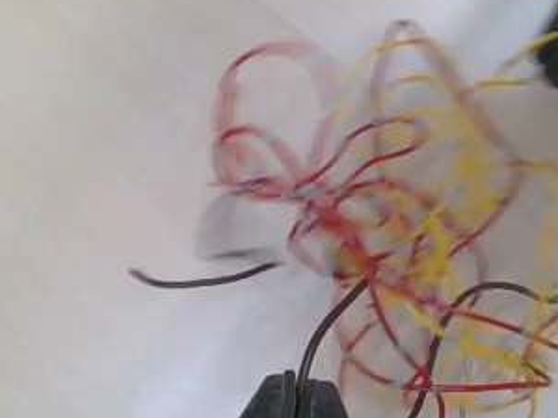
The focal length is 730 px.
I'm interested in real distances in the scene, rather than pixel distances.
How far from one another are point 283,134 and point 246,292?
0.058m

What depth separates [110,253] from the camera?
266mm

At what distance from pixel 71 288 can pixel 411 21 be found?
0.155 meters

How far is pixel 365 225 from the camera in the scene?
0.258 m

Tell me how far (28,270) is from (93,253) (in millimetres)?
25

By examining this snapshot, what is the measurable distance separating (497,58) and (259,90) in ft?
0.280

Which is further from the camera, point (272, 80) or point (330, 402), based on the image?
point (272, 80)

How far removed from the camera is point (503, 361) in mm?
245

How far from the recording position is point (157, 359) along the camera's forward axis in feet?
0.846

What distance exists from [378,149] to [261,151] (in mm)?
42

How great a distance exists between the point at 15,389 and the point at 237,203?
104 mm

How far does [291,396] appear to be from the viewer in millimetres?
126

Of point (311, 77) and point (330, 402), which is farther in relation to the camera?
point (311, 77)

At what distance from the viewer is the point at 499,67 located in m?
0.262

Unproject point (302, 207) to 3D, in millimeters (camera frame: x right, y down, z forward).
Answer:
(8, 0, 261)

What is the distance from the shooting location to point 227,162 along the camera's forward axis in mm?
266

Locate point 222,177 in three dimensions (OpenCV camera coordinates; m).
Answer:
(-0.020, -0.011, 0.266)

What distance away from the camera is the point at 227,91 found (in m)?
0.271

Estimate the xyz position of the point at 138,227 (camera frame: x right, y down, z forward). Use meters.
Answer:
(-0.050, 0.007, 0.266)

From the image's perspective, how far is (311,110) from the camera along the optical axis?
26.6 cm
